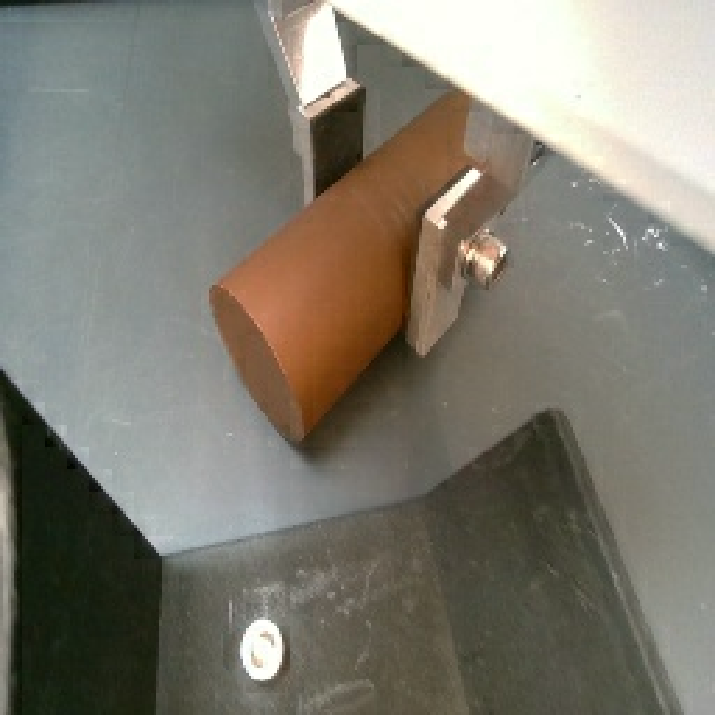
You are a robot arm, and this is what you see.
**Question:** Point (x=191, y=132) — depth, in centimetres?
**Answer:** approximately 20.0 centimetres

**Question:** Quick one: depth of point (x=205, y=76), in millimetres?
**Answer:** approximately 220 millimetres

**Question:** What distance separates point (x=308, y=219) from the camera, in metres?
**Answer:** approximately 0.135 metres

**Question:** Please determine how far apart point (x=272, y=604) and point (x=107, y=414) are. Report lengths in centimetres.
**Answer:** approximately 7.2 centimetres

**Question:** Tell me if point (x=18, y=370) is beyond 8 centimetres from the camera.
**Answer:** yes

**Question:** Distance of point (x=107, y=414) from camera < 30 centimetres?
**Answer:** yes

